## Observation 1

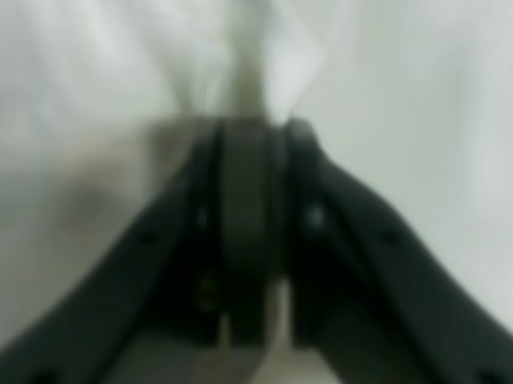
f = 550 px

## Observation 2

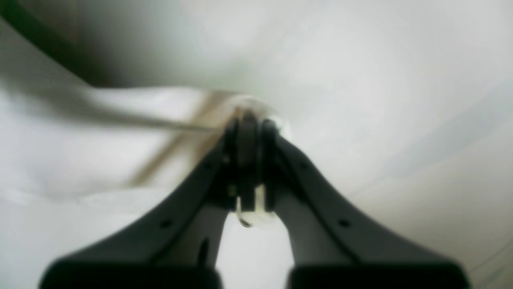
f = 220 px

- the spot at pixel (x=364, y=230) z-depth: 56 mm
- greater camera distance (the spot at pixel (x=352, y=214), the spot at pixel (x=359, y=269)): the spot at pixel (x=352, y=214)
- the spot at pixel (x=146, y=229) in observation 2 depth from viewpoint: 55 mm
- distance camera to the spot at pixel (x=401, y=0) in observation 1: 153 mm
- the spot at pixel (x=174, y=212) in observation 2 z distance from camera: 62 mm
